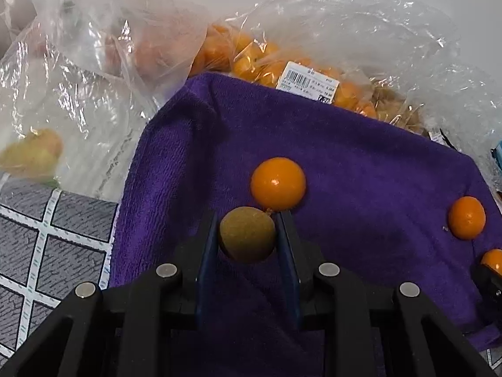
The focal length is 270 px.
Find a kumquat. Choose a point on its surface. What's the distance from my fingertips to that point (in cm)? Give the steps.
Where the fingertips would meet: at (245, 220), depth ≈ 13.1 cm
Kumquat: at (278, 183), depth ≈ 15.5 cm
Ahead = object depth - fingertip depth = 15.5 - 13.1 = 2.4 cm
Right of the fingertips ≈ 1.9 cm
Down from the fingertips ≈ -1.5 cm
Distance = √(ahead² + right² + down²) = √(2.4² + 1.9² + (-1.5)²) = 3.4 cm
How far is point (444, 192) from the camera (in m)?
0.231
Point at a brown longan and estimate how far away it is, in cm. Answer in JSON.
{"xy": [246, 234], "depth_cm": 10.3}
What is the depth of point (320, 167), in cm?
20.9
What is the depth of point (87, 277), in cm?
11.0
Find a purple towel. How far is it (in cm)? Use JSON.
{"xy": [360, 161], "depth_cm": 22.8}
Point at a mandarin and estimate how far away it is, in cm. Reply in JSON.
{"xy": [467, 217], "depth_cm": 17.6}
